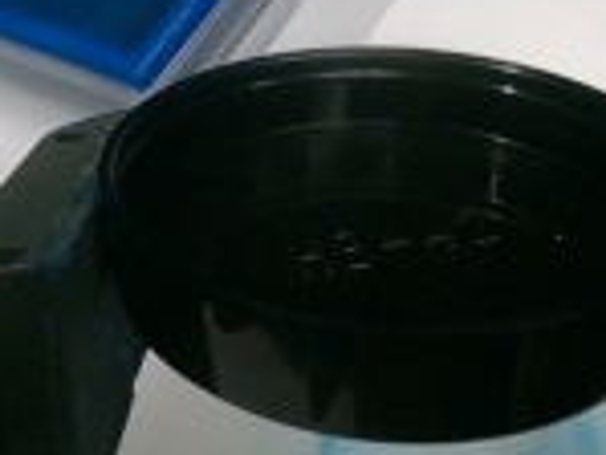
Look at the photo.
Prompt: Quick one: the spot at (481, 34) or the black round cap @ (400, 237), which is farther out from the camera?
A: the spot at (481, 34)
B: the black round cap @ (400, 237)
Response: A: the spot at (481, 34)

Prompt: Which lies at a shorter distance from the camera: the spot at (425, 38) or the spot at (587, 201)?
A: the spot at (425, 38)
B: the spot at (587, 201)
Response: B: the spot at (587, 201)

Prompt: If I drew a straight line from the spot at (396, 245) to the black round cap @ (400, 237), how long would it be? In centimetres, please.
Response: 0.1 centimetres

